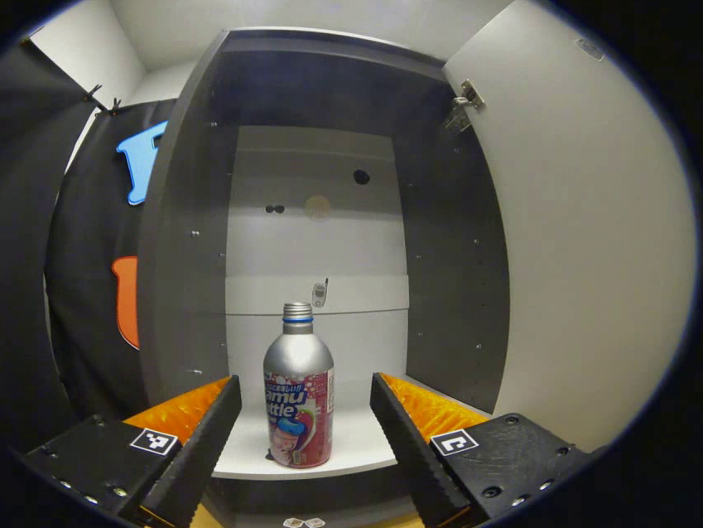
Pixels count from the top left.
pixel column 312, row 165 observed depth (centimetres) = 47.8
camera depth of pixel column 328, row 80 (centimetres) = 31.8
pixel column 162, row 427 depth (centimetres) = 6.9
